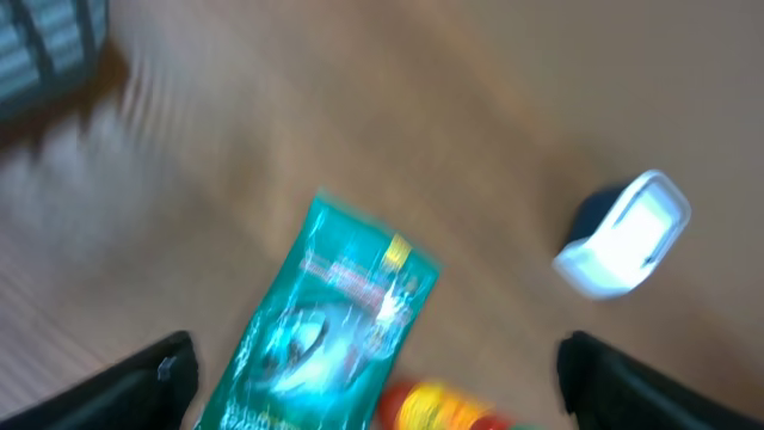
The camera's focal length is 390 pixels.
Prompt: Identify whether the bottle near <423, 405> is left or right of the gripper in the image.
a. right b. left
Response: a

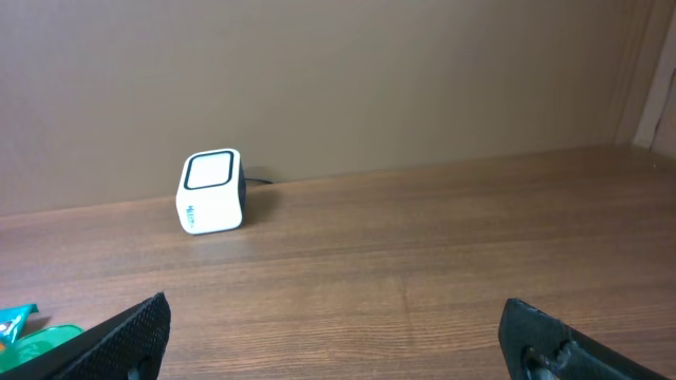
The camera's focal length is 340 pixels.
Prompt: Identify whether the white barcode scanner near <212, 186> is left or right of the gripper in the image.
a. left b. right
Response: a

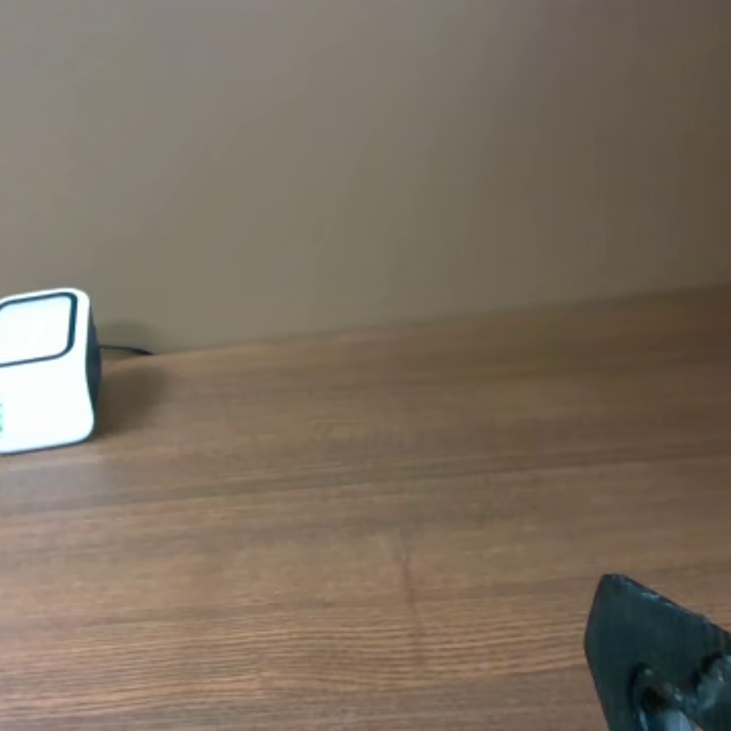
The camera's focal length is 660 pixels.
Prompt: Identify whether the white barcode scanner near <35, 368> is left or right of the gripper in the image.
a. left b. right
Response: a

